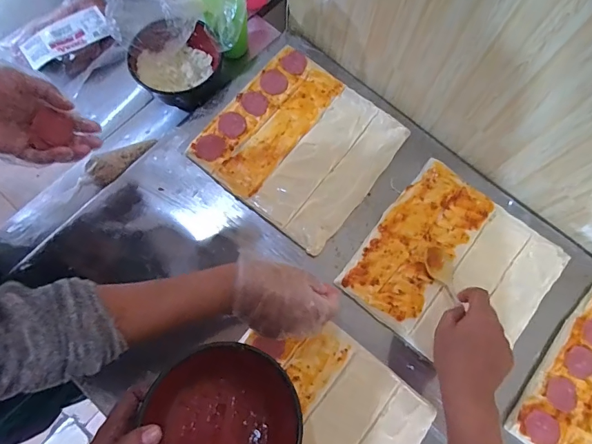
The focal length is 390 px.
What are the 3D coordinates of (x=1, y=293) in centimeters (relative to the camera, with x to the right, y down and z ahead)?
(-24.2, 5.9, 32.1)

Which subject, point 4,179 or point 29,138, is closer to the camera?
point 29,138

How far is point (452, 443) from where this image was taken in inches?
14.91

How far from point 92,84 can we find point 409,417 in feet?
2.264

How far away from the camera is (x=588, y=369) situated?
0.515 meters

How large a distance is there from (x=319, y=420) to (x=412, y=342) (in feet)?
0.516

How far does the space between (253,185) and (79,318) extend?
307 millimetres

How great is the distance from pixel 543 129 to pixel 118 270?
590mm

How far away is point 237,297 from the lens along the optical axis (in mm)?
406

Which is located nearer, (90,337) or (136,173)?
(90,337)

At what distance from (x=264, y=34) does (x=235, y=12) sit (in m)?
0.288

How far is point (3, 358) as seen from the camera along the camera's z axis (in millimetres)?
286

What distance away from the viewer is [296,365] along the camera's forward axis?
1.657 feet

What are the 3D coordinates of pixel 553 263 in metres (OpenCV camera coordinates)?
(0.362, 0.058, 0.552)

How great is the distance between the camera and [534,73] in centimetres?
43.4

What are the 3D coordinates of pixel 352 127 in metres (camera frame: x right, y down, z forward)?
(0.088, -0.146, 0.604)

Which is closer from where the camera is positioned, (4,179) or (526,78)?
(526,78)

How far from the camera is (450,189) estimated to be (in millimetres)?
582

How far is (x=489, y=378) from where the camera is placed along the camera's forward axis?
1.349 ft

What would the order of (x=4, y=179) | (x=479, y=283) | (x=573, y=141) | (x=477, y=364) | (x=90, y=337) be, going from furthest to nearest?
1. (x=4, y=179)
2. (x=479, y=283)
3. (x=573, y=141)
4. (x=477, y=364)
5. (x=90, y=337)

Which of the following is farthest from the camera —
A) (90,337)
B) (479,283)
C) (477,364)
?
(479,283)

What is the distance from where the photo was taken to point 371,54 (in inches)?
23.28

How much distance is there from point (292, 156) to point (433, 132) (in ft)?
0.762
